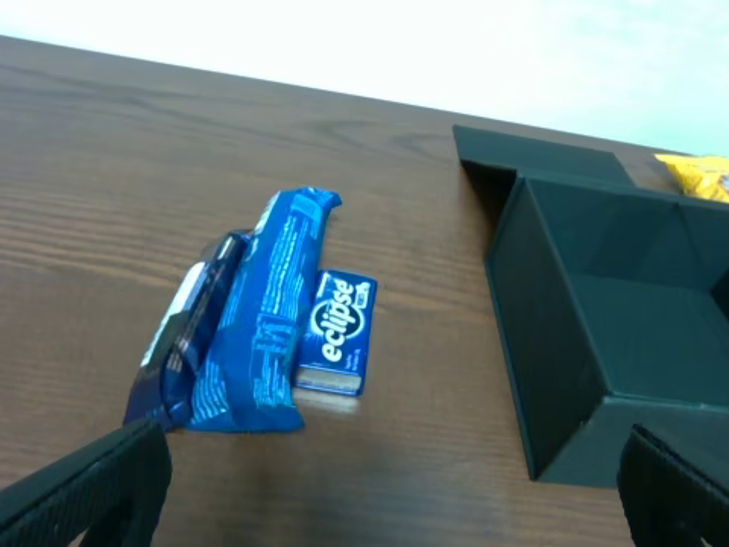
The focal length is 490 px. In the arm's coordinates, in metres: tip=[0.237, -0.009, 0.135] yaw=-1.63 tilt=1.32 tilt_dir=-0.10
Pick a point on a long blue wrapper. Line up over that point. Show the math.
Long blue wrapper: at (243, 389)
Going straight down, the gripper lands: below the picture
Error right in the picture ≈ -0.048 m
Error up in the picture ≈ 0.091 m
Picture right, in the arm's axes = (cos(yaw), sin(yaw)) = (cos(-1.63), sin(-1.63)) = (-0.059, -0.998)
Picture up, in the arm's axes = (-sin(yaw), cos(yaw)) = (0.998, -0.059)
Move = error right · picture right + error up · picture up = -0.048 · (-0.059, -0.998) + 0.091 · (0.998, -0.059) = (0.094, 0.043) m
Goal = tip + move = (0.237, -0.009) + (0.094, 0.043) = (0.331, 0.034) m
Distance to move = √(0.094² + 0.043²) = 0.103 m
Already lined up (within 0.02 m)? 0.103 ≥ 0.02, so no
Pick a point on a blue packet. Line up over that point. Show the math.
Blue packet: at (334, 342)
Going straight down, the gripper lands: below the picture
Error right in the picture ≈ -0.008 m
Error up in the picture ≈ 0.134 m
Picture right, in the arm's axes = (cos(yaw), sin(yaw)) = (cos(-1.63), sin(-1.63)) = (-0.059, -0.998)
Picture up, in the arm's axes = (-sin(yaw), cos(yaw)) = (0.998, -0.059)
Move = error right · picture right + error up · picture up = -0.008 · (-0.059, -0.998) + 0.134 · (0.998, -0.059) = (0.134, 0.000) m
Goal = tip + move = (0.237, -0.009) + (0.134, 0.000) = (0.371, -0.009) m
Distance to move = √(0.134² + 0.000²) = 0.134 m
Already lined up (within 0.02 m)? 0.134 ≥ 0.02, so no
